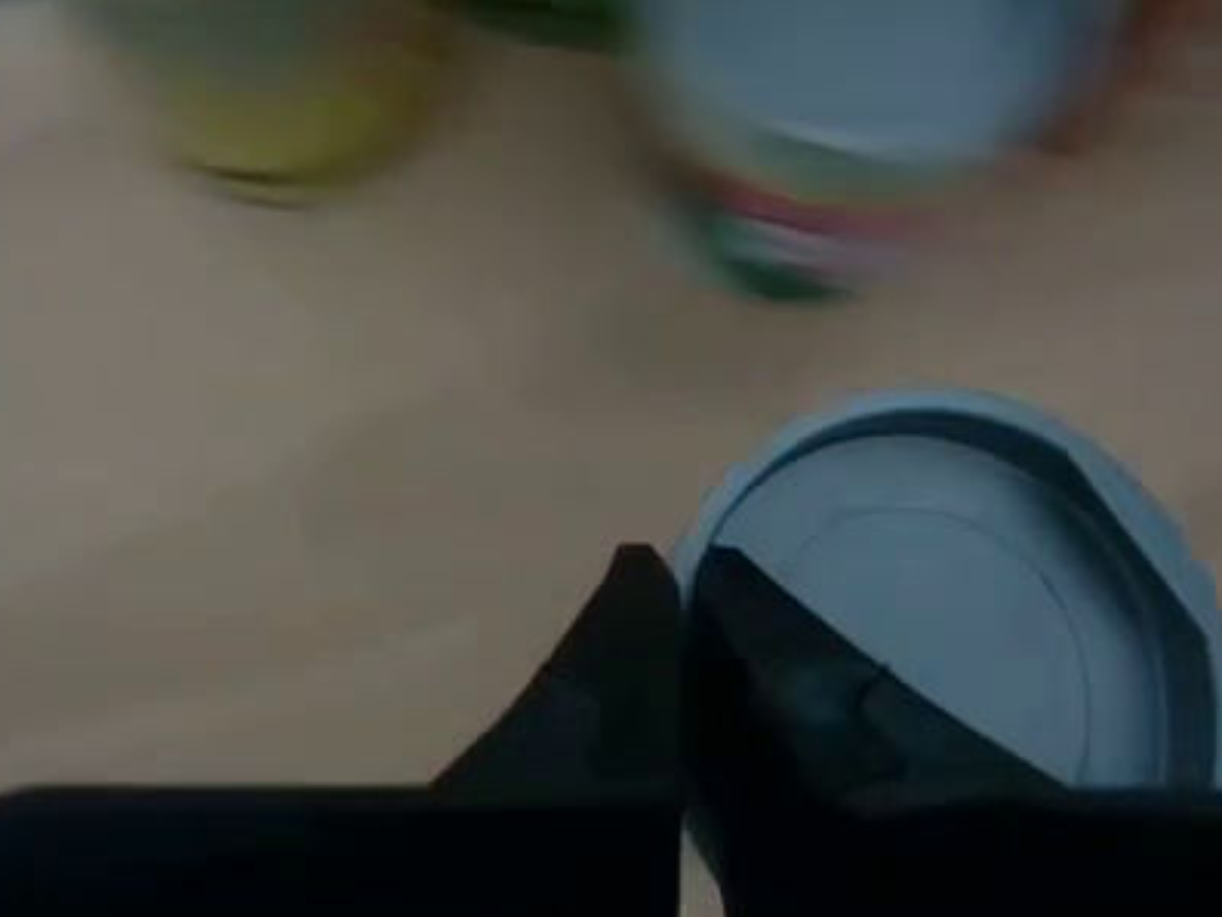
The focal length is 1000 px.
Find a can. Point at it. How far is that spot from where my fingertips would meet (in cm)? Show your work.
Where the fingertips would meet: pixel (699, 609), depth: about 11.0 cm
Can: pixel (869, 7), depth: about 14.6 cm
Forward = object depth - fingertip depth = 14.6 - 11.0 = 3.6 cm
Right of the fingertips: about 2.9 cm
Down from the fingertips: about -8.2 cm
Total distance = sqrt(forward^2 + right^2 + down^2) = sqrt(3.6^2 + 2.9^2 + (-8.2)^2) = 9.4 cm
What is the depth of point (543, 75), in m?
0.199
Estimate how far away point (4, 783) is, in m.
0.167
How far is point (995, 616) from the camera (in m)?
0.112
